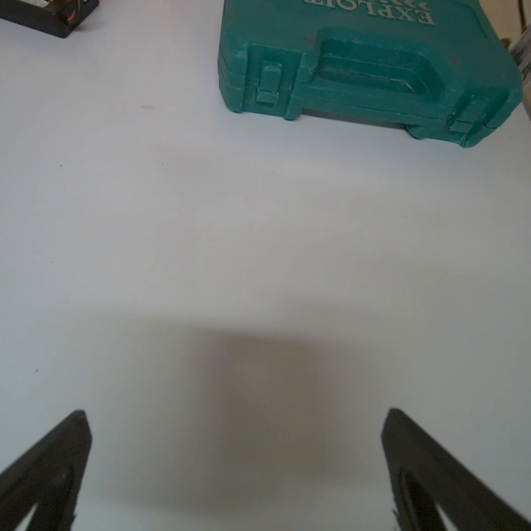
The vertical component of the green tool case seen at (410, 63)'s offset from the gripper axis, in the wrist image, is 4.5 inches up.
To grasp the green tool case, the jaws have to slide right.
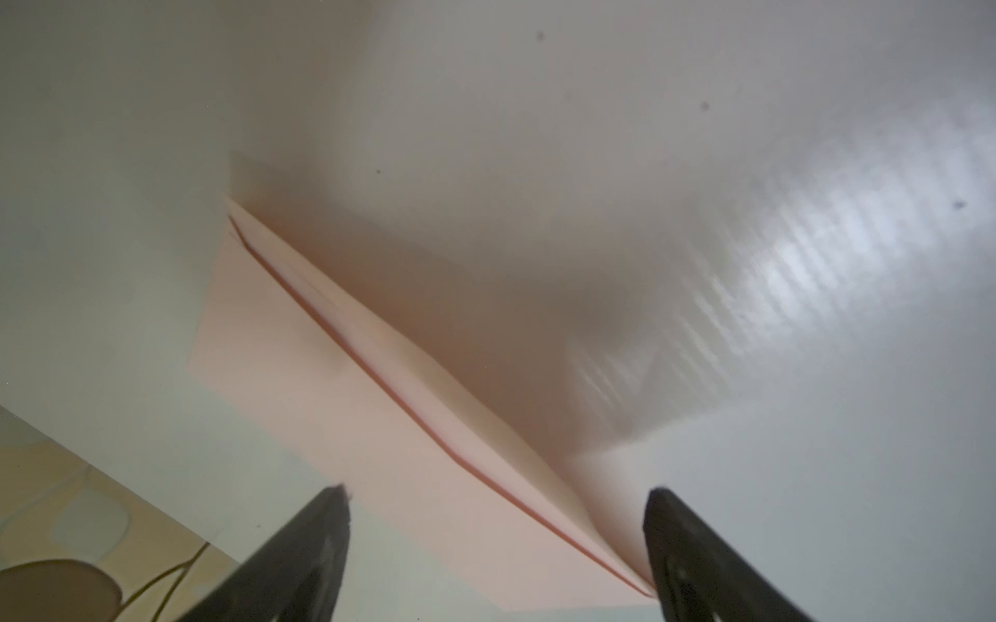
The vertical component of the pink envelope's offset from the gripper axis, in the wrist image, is 0.5 inches up.
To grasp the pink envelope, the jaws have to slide left.
